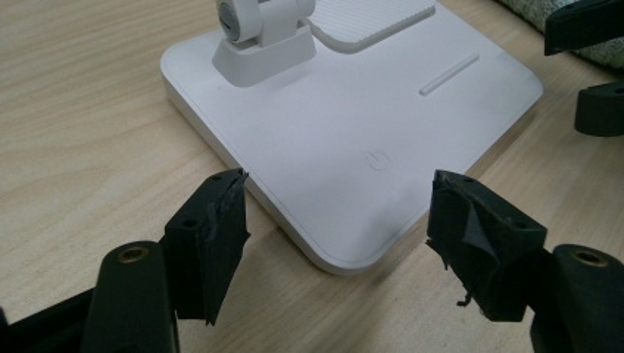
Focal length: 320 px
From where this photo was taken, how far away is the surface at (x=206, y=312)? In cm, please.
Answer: 6.7 cm
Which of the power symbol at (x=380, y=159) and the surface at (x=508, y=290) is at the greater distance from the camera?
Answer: the power symbol at (x=380, y=159)
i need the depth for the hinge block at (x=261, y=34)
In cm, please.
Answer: 12.6 cm
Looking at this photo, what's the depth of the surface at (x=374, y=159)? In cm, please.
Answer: 12.3 cm
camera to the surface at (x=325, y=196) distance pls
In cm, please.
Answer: 11.2 cm
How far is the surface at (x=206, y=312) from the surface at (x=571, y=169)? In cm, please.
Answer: 17.9 cm
